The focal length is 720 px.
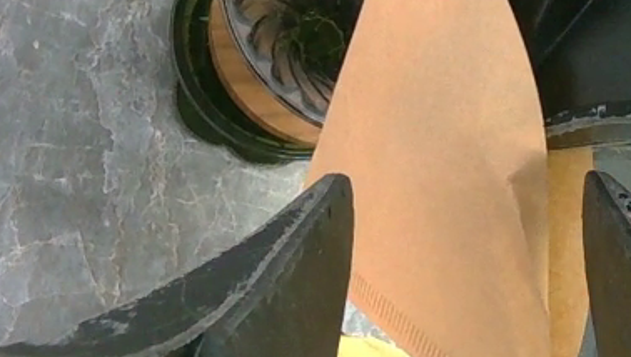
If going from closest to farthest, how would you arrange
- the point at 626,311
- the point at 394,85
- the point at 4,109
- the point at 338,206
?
the point at 626,311 → the point at 338,206 → the point at 394,85 → the point at 4,109

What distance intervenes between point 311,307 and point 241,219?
27.8cm

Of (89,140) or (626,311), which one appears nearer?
(626,311)

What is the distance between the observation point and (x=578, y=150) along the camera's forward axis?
151 mm

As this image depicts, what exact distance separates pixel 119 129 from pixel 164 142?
0.071 feet

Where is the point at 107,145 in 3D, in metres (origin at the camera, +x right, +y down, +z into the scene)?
(-0.097, -0.017, 0.376)

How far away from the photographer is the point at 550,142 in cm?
15.0

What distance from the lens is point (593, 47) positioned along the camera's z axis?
14.3 cm

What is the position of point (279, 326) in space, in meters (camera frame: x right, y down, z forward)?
(-0.004, 0.018, 0.096)

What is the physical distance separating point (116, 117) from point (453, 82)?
0.256m

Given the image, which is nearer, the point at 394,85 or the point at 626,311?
the point at 626,311

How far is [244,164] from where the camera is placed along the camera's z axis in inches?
15.47

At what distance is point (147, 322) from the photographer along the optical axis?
84mm

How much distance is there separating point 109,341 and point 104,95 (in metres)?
0.316

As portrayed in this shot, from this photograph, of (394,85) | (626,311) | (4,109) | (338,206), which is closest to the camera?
(626,311)

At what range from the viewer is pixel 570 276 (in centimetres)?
15.3

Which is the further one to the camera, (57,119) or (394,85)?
(57,119)

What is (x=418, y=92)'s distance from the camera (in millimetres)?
162

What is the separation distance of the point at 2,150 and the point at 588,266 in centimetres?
30.4

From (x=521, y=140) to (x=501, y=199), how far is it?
1.3cm

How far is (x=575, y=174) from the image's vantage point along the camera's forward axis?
0.151 meters

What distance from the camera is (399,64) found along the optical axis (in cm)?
16.5

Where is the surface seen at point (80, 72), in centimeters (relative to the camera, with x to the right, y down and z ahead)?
(-11.0, -5.2, 37.6)
